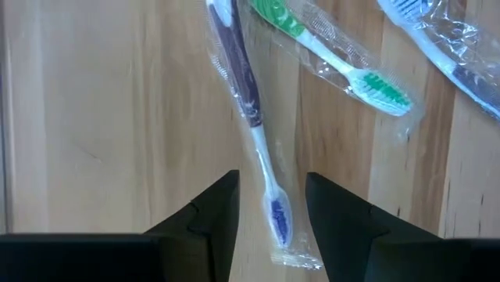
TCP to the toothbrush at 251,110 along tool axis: 1.2 in
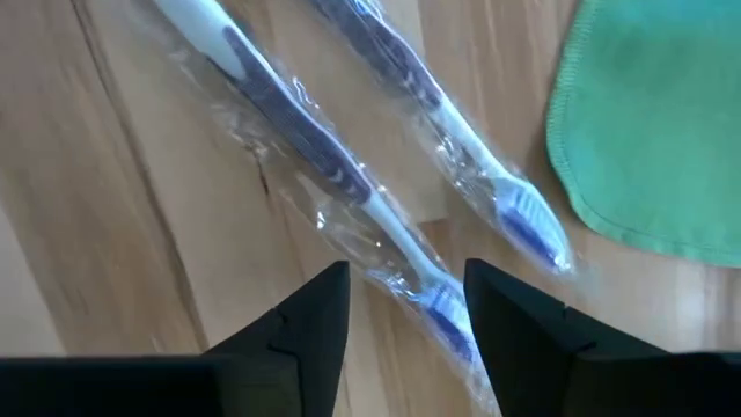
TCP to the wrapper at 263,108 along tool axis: 0.4 in
